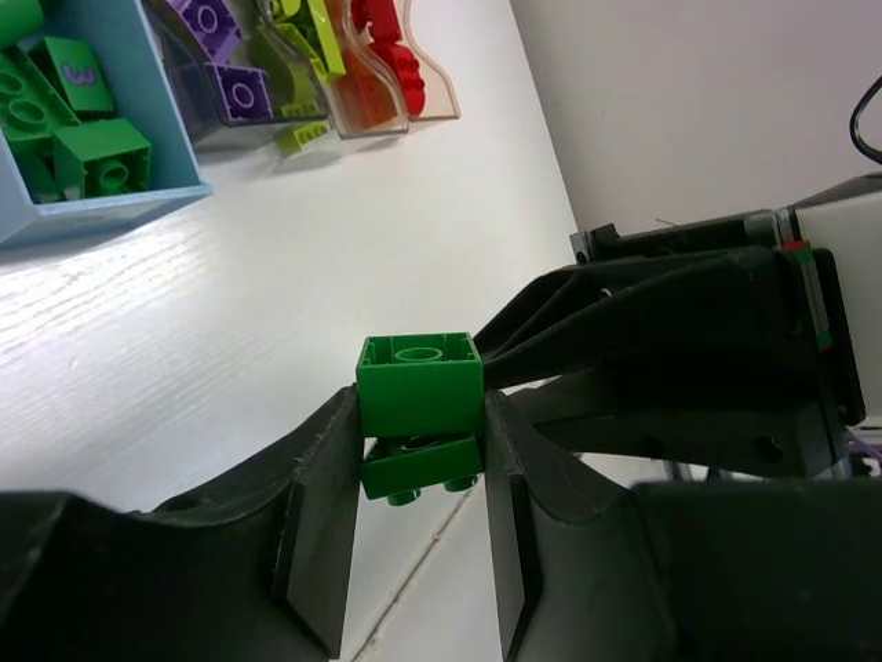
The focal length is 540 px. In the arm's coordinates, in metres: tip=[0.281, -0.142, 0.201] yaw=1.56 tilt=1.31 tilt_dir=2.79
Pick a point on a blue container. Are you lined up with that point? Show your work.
Blue container: pixel (112, 26)
Where the gripper would land if lowered vertically: (422, 398)
Gap right in the picture: about -0.051 m
Gap up in the picture: about 0.179 m
Picture right, in the arm's axes = (cos(yaw), sin(yaw)) = (cos(1.56), sin(1.56)) = (0.011, 1.000)
Picture up, in the arm's axes = (-sin(yaw), cos(yaw)) = (-1.000, 0.011)
Move = gap right * picture right + gap up * picture up = -0.051 * (0.011, 1.000) + 0.179 * (-1.000, 0.011) = (-0.180, -0.049) m
Goal = tip + move = (0.281, -0.142) + (-0.180, -0.049) = (0.101, -0.191) m
Distance to move = sqrt((-0.180)^2 + (-0.049)^2) = 0.187 m
Lined up (within 0.02 m)? 0.187 >= 0.02, so no
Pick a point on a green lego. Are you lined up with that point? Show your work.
Green lego: pixel (102, 157)
Where the gripper would land if lowered vertically: (422, 398)
Gap right in the picture: about -0.047 m
Gap up in the picture: about 0.109 m
Picture right, in the arm's axes = (cos(yaw), sin(yaw)) = (cos(1.56), sin(1.56)) = (0.011, 1.000)
Picture up, in the arm's axes = (-sin(yaw), cos(yaw)) = (-1.000, 0.011)
Move = gap right * picture right + gap up * picture up = -0.047 * (0.011, 1.000) + 0.109 * (-1.000, 0.011) = (-0.110, -0.046) m
Goal = tip + move = (0.281, -0.142) + (-0.110, -0.046) = (0.171, -0.188) m
Distance to move = sqrt((-0.110)^2 + (-0.046)^2) = 0.119 m
Lined up (within 0.02 m)? 0.119 >= 0.02, so no
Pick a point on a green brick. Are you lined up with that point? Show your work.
Green brick: pixel (65, 61)
Where the gripper would land if lowered vertically: (422, 398)
Gap right in the picture: about -0.063 m
Gap up in the picture: about 0.160 m
Picture right, in the arm's axes = (cos(yaw), sin(yaw)) = (cos(1.56), sin(1.56)) = (0.011, 1.000)
Picture up, in the arm's axes = (-sin(yaw), cos(yaw)) = (-1.000, 0.011)
Move = gap right * picture right + gap up * picture up = -0.063 * (0.011, 1.000) + 0.160 * (-1.000, 0.011) = (-0.161, -0.061) m
Goal = tip + move = (0.281, -0.142) + (-0.161, -0.061) = (0.120, -0.203) m
Distance to move = sqrt((-0.161)^2 + (-0.061)^2) = 0.172 m
Lined up (within 0.02 m)? 0.172 >= 0.02, so no
